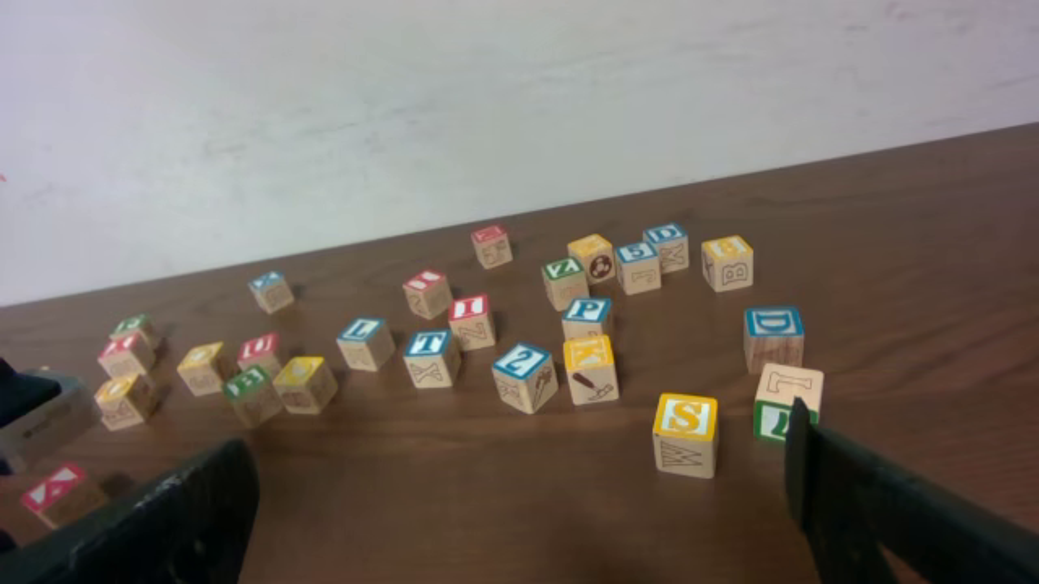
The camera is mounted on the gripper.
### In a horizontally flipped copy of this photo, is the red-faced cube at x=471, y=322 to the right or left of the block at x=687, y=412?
right

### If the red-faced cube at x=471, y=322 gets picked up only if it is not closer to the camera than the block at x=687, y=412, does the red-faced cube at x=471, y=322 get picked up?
yes

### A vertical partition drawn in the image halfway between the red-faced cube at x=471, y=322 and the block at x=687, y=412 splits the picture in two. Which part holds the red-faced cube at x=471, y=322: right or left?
left

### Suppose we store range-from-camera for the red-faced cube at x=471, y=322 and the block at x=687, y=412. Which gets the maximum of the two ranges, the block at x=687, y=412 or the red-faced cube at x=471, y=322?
the red-faced cube

